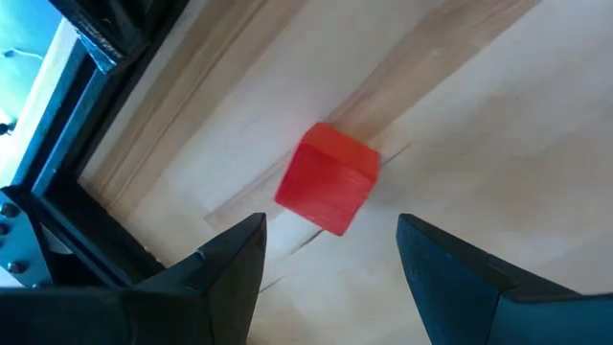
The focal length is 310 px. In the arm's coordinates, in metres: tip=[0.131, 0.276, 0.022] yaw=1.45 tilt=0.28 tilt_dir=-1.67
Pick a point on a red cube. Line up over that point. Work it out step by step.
Red cube: at (329, 181)
Where the gripper would land: (340, 221)
Gap right in the picture ≈ -0.005 m
Gap up in the picture ≈ 0.016 m
Picture right, in the arm's axes = (cos(yaw), sin(yaw)) = (cos(1.45), sin(1.45)) = (0.121, 0.993)
Picture up, in the arm's axes = (-sin(yaw), cos(yaw)) = (-0.993, 0.121)
Move = gap right · picture right + gap up · picture up = -0.005 · (0.121, 0.993) + 0.016 · (-0.993, 0.121) = (-0.016, -0.003) m
Goal = tip + move = (0.131, 0.276) + (-0.016, -0.003) = (0.115, 0.273) m
Length of the move = √((-0.016)² + (-0.003)²) = 0.016 m
Already lined up (within 0.02 m)? 0.016 < 0.02, so yes
